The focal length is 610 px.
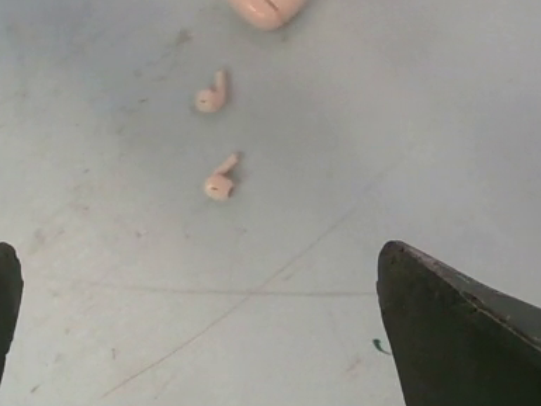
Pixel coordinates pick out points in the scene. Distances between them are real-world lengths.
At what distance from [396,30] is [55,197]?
0.251 metres

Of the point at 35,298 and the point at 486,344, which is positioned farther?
the point at 35,298

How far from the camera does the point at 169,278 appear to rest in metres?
0.378

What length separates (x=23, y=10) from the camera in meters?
0.445

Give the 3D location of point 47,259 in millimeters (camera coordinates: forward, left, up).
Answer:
(395, 151, -38)

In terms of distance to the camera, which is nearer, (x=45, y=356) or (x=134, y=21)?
(x=45, y=356)

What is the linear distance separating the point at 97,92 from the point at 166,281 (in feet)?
0.478

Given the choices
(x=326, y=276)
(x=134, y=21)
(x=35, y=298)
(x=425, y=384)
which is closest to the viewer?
(x=425, y=384)

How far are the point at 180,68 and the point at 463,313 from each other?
339mm

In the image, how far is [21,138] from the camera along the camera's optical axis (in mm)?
419

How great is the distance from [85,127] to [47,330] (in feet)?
0.462

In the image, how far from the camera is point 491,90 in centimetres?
37.2

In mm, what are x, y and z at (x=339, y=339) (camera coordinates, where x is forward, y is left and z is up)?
(354, -38, -77)

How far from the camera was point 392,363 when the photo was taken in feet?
1.137

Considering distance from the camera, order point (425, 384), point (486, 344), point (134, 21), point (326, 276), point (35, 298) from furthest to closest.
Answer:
point (134, 21), point (35, 298), point (326, 276), point (425, 384), point (486, 344)

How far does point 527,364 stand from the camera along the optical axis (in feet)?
0.279

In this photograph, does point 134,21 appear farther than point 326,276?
Yes

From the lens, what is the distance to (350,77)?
15.31 inches

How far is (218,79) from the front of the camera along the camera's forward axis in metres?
0.399

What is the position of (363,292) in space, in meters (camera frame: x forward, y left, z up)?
(0.358, -0.052, -0.051)

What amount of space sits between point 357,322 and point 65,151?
226 millimetres

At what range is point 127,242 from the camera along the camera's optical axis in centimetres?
38.8

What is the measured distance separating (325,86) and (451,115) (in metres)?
0.078
